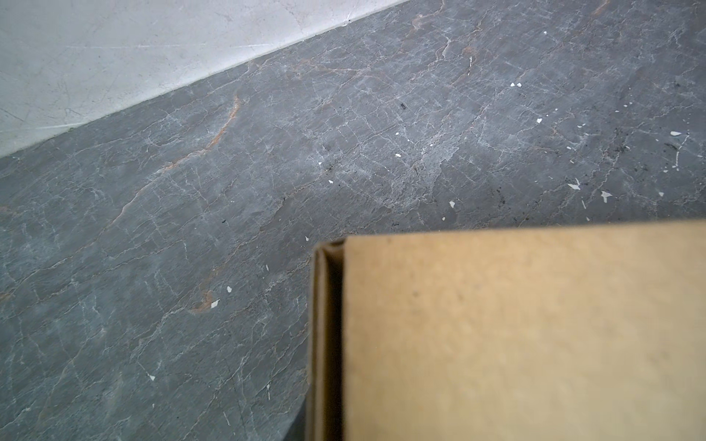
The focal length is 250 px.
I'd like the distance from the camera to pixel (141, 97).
Seen from the camera, pixel (141, 97) lies at a depth of 31.3 centimetres.
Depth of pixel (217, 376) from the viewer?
From the lens, pixel (217, 376) is about 17.5 centimetres away.
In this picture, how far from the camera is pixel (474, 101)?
Pixel (474, 101) appears at a camera distance of 27.3 centimetres.
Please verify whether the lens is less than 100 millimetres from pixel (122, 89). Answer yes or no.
no
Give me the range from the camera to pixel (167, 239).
From the lens, pixel (167, 239) is about 22.4 centimetres away.
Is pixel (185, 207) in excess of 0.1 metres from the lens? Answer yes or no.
yes
